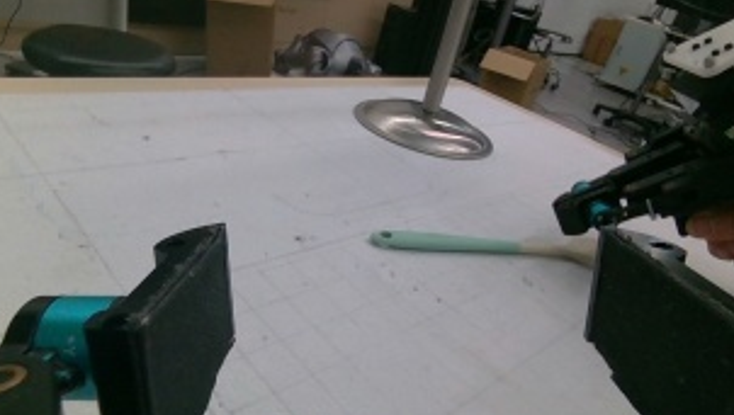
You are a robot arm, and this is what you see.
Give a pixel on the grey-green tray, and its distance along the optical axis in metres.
grey-green tray not visible
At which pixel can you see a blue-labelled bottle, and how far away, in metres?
can't see any blue-labelled bottle
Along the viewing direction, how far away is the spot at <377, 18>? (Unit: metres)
3.301 m
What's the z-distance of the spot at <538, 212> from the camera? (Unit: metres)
0.437 m
